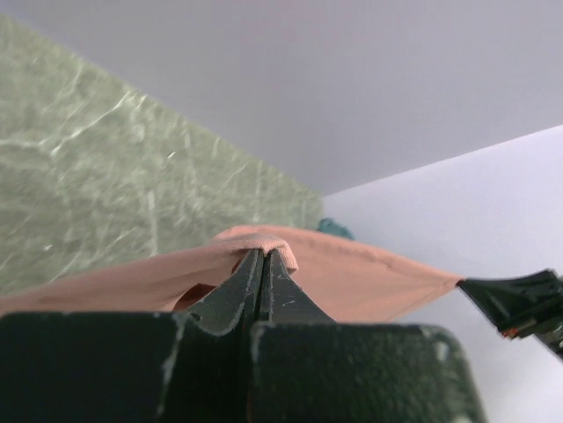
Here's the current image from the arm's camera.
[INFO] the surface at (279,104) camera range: 64 centimeters
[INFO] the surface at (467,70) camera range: 60 centimeters
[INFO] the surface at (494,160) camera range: 89 centimeters
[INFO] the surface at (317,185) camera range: 103 centimeters
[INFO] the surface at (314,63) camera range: 55 centimeters
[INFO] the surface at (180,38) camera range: 47 centimeters
